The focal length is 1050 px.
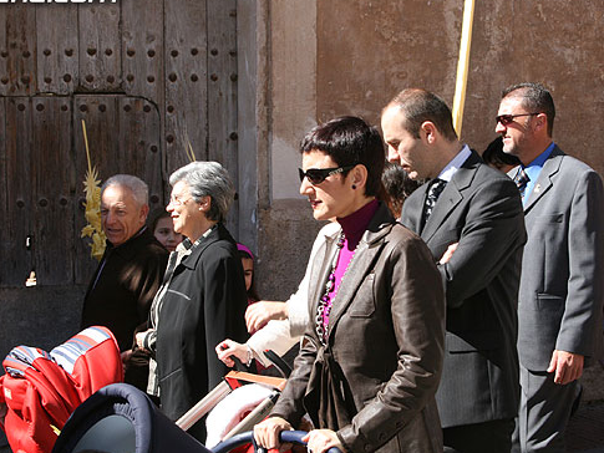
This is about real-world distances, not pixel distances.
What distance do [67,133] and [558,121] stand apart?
10.2ft

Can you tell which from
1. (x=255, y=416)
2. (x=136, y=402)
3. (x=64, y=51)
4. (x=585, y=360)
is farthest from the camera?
(x=64, y=51)

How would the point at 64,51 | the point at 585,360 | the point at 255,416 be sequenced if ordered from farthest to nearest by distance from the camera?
the point at 64,51 > the point at 585,360 > the point at 255,416

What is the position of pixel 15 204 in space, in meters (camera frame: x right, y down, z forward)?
(-1.66, -0.13, 6.15)

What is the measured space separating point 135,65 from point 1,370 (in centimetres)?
196

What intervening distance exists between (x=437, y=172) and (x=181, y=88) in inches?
111

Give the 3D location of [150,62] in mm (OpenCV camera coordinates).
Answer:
(-913, -984, 6362)

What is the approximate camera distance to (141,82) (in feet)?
20.8

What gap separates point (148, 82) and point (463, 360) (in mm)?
3282

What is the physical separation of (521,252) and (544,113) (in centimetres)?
93

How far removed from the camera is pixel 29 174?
20.2 feet

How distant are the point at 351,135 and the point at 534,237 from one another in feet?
5.59

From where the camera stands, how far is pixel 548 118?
15.2ft

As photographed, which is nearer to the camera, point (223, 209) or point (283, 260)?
point (223, 209)

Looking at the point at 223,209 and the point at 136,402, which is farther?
the point at 223,209

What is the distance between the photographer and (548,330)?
441 cm

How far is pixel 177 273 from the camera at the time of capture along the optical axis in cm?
450

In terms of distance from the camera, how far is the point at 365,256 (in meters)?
2.98

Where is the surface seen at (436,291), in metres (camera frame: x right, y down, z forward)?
(0.38, 0.18, 2.92)

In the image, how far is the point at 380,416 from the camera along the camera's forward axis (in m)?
2.82

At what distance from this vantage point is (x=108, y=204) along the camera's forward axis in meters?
5.58

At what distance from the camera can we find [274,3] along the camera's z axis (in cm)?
622

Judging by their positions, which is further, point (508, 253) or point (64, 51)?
point (64, 51)
